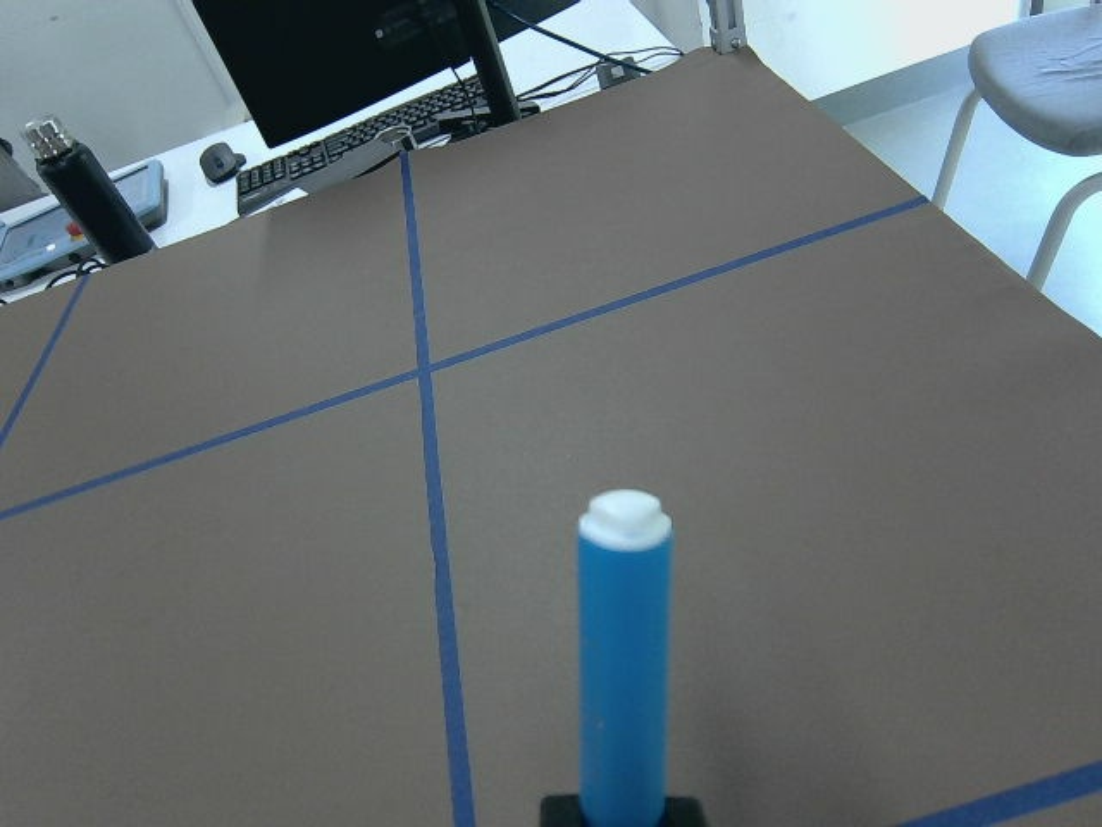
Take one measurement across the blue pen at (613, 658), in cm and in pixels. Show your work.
Physical span ≈ 1.5 cm
Opposite edges: (581, 658), (667, 658)
Apparent span = 667 - 581 = 86 px
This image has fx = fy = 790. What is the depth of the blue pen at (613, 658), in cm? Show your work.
Depth = focal length · physical span / apparent span = 790 · 1.5 / 86 = 13.8 cm
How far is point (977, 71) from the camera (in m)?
1.58
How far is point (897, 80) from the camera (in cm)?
239.2
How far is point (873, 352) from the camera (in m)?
0.50
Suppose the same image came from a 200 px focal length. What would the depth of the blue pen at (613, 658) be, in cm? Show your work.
Depth = focal length · physical span / apparent span = 200 · 1.5 / 86 = 3.5 cm
